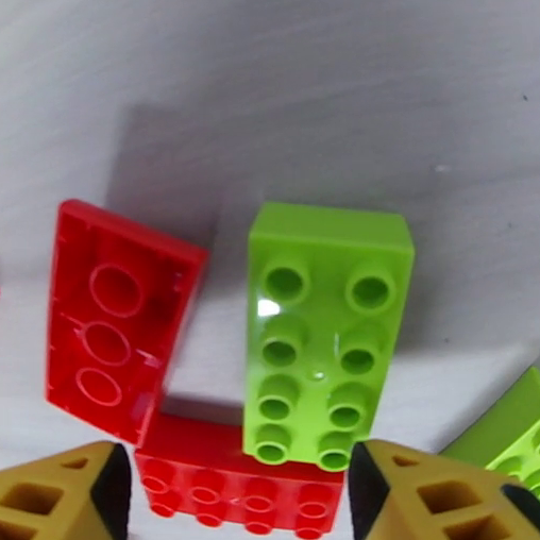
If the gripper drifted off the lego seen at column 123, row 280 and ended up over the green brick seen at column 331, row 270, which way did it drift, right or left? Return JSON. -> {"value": "right"}
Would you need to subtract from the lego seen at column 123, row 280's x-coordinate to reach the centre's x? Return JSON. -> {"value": "no"}
